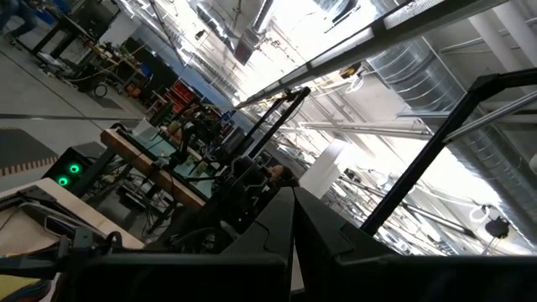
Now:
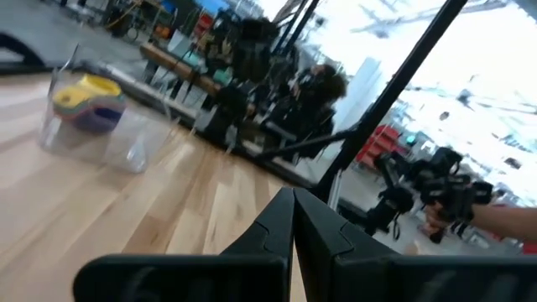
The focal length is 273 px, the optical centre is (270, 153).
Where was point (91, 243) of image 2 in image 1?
out of view
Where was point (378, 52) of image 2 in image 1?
[334, 151]
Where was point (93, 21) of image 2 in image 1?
[62, 73]
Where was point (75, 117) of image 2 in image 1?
out of view
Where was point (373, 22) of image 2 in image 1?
[331, 124]
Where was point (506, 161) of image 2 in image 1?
hidden
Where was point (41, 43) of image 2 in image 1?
out of view
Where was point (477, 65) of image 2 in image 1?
hidden
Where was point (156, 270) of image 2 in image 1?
on the gripper
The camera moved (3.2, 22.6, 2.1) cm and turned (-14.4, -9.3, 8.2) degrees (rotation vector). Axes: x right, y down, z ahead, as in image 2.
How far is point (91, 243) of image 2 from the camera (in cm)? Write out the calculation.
Same point in image 1: out of view, so can't triangulate
Depth ~ 28.3 cm
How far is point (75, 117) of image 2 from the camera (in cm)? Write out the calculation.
Same point in image 1: out of view, so can't triangulate
Depth ~ 35.6 cm
